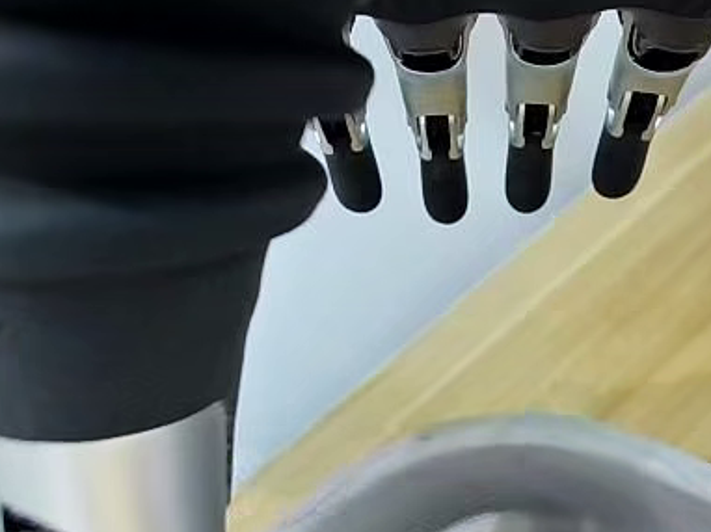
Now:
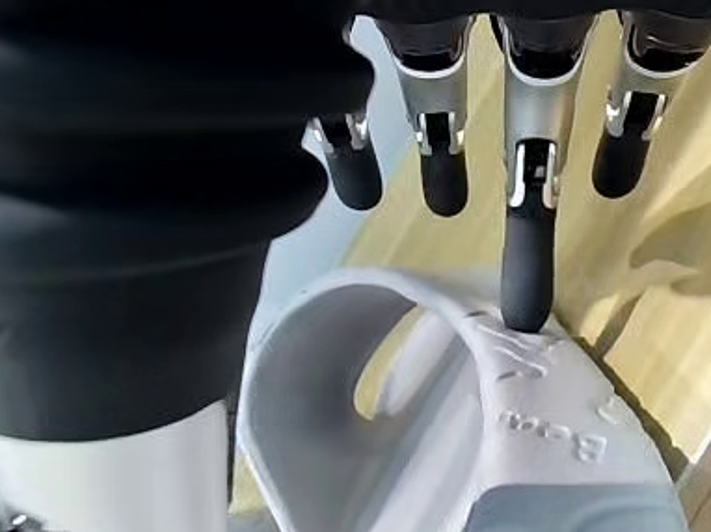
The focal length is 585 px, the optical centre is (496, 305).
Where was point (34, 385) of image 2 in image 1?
on the gripper
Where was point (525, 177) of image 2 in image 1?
moved
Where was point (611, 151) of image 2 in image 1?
on the gripper
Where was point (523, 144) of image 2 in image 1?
moved
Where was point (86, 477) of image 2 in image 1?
on the gripper
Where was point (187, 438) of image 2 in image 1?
on the gripper
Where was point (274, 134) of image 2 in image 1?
on the gripper
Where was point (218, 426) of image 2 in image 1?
on the gripper
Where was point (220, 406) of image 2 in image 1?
on the gripper
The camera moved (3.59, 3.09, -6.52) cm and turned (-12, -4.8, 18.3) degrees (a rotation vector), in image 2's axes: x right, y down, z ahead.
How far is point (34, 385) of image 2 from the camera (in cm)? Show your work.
Same point in image 1: it moves with the camera, so can't triangulate
Depth ≈ 6.0 cm
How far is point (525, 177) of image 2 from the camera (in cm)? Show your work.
Same point in image 1: it moved, so can't triangulate
Depth ≈ 13.7 cm
